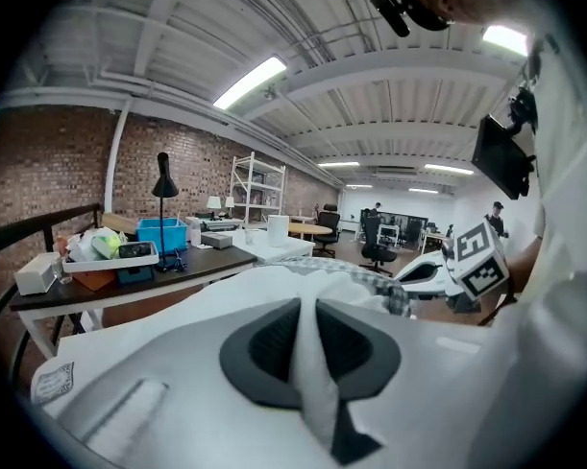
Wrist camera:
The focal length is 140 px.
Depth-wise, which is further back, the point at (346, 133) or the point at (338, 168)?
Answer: The point at (338, 168) is further away.
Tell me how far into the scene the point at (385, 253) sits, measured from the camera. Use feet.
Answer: Roughly 7.3 ft from the viewpoint.
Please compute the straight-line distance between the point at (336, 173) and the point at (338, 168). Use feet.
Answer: About 0.7 ft.
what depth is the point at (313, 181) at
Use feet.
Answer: 17.4 ft from the camera.
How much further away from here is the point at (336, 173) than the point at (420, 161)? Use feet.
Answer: It's 7.4 ft deeper.
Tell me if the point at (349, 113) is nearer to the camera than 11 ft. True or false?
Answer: true
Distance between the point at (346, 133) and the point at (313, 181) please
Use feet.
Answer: Roughly 8.8 ft in a straight line.
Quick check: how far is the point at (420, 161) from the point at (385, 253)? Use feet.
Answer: ~10.5 ft
